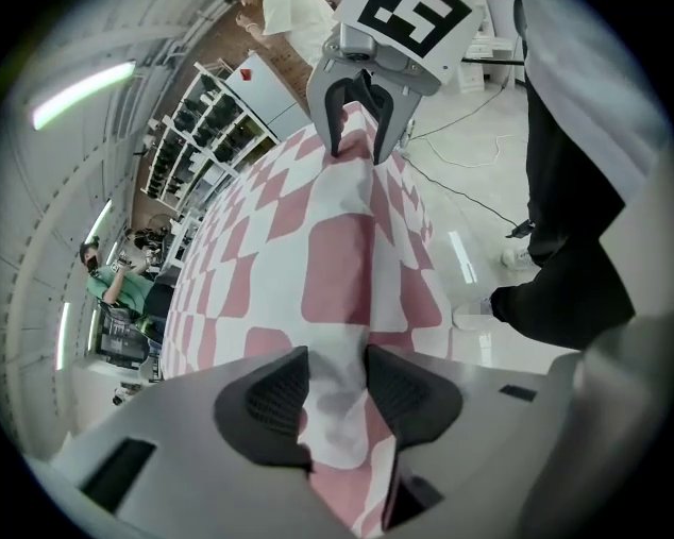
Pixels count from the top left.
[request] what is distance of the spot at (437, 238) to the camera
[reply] Approx. 83.2 centimetres.
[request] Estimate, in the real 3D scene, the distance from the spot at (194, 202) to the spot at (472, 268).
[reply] Approx. 440.2 centimetres.
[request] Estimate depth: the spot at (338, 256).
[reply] Approx. 11.9 centimetres.
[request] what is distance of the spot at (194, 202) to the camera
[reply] Approx. 256.0 centimetres.
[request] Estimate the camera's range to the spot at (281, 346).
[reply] Approx. 12.1 centimetres.
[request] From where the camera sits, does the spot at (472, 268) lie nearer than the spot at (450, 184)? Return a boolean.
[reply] True
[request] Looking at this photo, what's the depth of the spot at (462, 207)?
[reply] Approx. 78.0 centimetres.
